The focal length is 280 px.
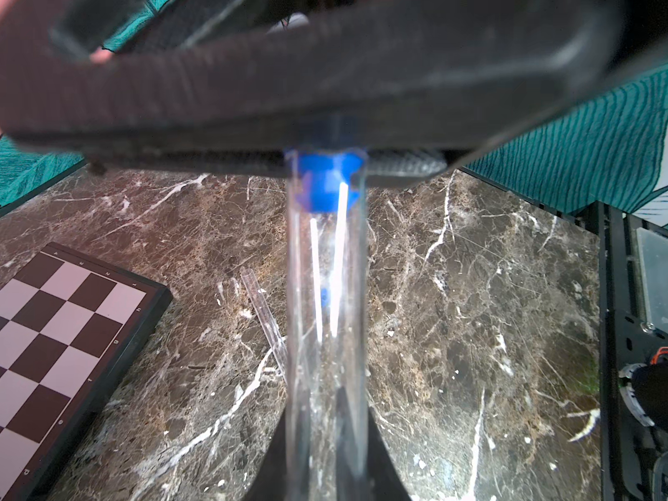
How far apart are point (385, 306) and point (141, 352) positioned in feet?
0.890

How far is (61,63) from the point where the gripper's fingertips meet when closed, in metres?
0.100

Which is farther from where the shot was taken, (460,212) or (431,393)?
(460,212)

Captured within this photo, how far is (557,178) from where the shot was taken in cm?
52.1

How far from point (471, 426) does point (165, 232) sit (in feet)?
1.345

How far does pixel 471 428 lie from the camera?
0.297m

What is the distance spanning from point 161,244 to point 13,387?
174 millimetres

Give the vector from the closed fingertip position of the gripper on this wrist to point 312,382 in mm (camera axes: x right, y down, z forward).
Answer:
(0, -19, -29)

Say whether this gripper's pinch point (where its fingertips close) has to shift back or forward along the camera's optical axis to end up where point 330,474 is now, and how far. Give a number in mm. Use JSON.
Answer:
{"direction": "back", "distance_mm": 32}

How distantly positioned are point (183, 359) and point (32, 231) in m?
0.252

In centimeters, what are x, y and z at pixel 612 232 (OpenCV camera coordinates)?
(45.5, -2.9, 48.4)

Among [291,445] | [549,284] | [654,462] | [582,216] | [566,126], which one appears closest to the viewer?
[291,445]

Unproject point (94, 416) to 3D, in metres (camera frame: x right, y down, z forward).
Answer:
(-0.214, 0.138, 0.243)

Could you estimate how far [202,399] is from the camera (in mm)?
270

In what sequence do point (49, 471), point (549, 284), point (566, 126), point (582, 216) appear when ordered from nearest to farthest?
point (49, 471), point (549, 284), point (566, 126), point (582, 216)

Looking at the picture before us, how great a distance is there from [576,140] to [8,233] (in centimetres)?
81.3

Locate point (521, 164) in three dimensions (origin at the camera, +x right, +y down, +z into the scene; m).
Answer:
(0.345, -0.150, 0.533)

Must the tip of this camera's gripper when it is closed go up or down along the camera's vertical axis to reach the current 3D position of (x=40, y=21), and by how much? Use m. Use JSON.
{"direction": "up", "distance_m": 0.080}

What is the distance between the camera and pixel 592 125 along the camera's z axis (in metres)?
0.447

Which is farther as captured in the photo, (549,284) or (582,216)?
(582,216)

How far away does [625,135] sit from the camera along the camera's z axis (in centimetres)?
43.8

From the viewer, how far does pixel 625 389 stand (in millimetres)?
333

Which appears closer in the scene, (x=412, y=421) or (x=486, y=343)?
(x=412, y=421)

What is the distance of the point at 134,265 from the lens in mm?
325

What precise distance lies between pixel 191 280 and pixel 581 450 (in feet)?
1.477

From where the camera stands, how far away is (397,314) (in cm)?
34.9

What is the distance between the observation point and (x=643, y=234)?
19.31 inches
